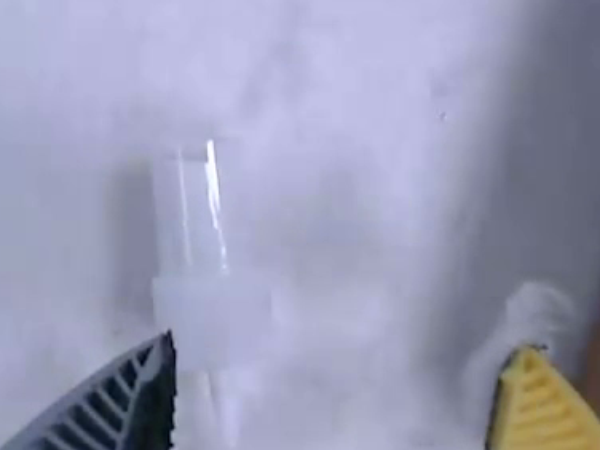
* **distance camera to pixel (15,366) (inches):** 6
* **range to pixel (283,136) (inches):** 6
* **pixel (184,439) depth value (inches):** 6
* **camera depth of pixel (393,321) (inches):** 6
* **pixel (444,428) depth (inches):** 6
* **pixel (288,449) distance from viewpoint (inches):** 6
